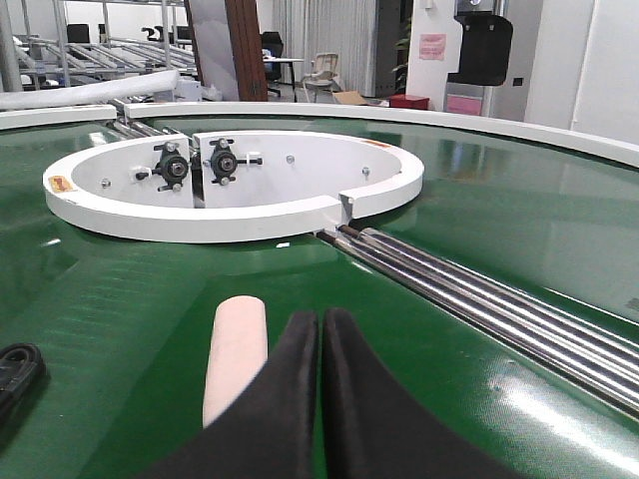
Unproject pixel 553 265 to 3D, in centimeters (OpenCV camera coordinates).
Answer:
(28.1, 5.2, 60.0)

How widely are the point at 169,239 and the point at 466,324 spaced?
36.8cm

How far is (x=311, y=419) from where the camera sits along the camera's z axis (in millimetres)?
72

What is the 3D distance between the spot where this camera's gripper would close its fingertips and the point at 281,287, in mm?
412

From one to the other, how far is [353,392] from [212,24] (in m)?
2.27

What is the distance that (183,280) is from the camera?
0.54 m

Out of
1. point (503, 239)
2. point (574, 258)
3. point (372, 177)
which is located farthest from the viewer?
point (372, 177)

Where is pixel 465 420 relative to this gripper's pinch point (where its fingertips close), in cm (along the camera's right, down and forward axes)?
(10.2, 11.0, 23.0)

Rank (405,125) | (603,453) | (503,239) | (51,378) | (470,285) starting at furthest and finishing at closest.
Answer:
(405,125) > (503,239) > (470,285) > (51,378) > (603,453)

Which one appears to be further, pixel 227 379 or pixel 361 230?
pixel 361 230

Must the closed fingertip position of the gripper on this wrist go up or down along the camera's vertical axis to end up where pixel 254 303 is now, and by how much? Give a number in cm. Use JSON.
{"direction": "down", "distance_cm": 3.3}

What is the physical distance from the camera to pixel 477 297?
20.32 inches

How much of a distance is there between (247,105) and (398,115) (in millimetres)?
512

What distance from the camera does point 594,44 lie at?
3.15m

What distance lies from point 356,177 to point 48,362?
30.64 inches

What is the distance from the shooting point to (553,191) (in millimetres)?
894

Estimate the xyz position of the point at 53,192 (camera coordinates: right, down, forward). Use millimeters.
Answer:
(-368, -42, 687)

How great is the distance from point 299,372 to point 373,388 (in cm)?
1.4

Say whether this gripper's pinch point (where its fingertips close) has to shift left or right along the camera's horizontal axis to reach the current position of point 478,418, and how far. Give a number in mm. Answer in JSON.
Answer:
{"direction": "right", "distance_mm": 112}

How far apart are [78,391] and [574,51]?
3644mm

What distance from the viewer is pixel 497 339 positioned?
0.45 m

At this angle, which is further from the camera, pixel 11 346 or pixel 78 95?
pixel 78 95

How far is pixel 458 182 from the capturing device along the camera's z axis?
3.099ft

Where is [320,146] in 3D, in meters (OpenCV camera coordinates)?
(0.002, -0.176, 1.135)

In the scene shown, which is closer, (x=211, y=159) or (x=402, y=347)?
(x=402, y=347)

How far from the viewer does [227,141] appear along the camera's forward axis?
3.698 feet

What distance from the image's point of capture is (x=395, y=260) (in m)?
0.60
